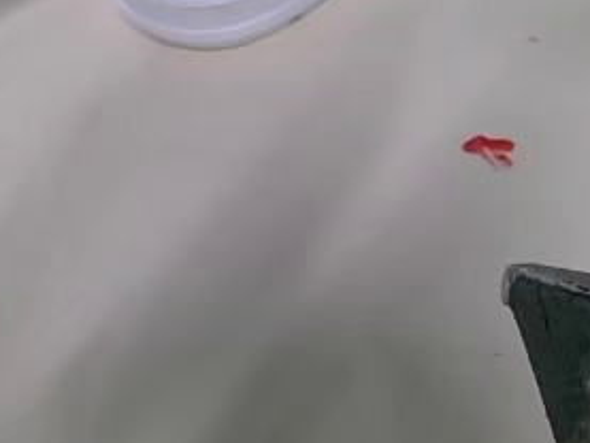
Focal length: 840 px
From the camera, how far is the point at (128,211)? 0.23 m
Which one is deeper in the image, the point at (382,228) or the point at (5,148)? The point at (5,148)
If you stretched a string from the point at (529,277) straight to the point at (5,148), how long would it be? 0.20 m
What distance is the point at (175,412) from the camera at? 0.19 m
